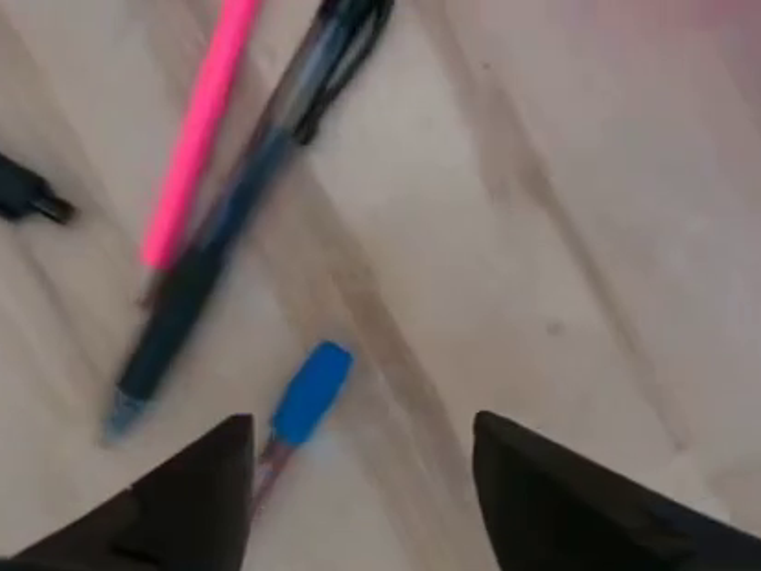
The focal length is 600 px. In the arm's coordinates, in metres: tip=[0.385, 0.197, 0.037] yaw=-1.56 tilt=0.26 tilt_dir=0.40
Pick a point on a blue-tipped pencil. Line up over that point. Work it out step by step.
Blue-tipped pencil: pixel (312, 391)
Spot straight below the gripper: (365, 398)
Error right in the image: about -0.012 m
Error up in the image: about 0.002 m
Image right, in the arm's axes = (cos(yaw), sin(yaw)) = (cos(-1.56), sin(-1.56)) = (0.011, -1.000)
Image up, in the arm's axes = (-sin(yaw), cos(yaw)) = (1.000, 0.011)
Move = error right * image right + error up * image up = -0.012 * (0.011, -1.000) + 0.002 * (1.000, 0.011) = (0.002, 0.012) m
Goal = tip + move = (0.385, 0.197) + (0.002, 0.012) = (0.387, 0.209) m
Length of the move = sqrt(0.002^2 + 0.012^2) = 0.012 m
Lined up before the move (within 0.02 m)? 0.012 < 0.02, so yes
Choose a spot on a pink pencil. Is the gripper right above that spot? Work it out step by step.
Pink pencil: pixel (196, 139)
Spot straight below the gripper: (365, 398)
Error right in the image: about -0.037 m
Error up in the image: about 0.058 m
Image right, in the arm's axes = (cos(yaw), sin(yaw)) = (cos(-1.56), sin(-1.56)) = (0.011, -1.000)
Image up, in the arm's axes = (-sin(yaw), cos(yaw)) = (1.000, 0.011)
Move = error right * image right + error up * image up = -0.037 * (0.011, -1.000) + 0.058 * (1.000, 0.011) = (0.058, 0.038) m
Goal = tip + move = (0.385, 0.197) + (0.058, 0.038) = (0.443, 0.235) m
Length of the move = sqrt(0.058^2 + 0.038^2) = 0.069 m
Lined up (within 0.02 m)? 0.069 >= 0.02, so no
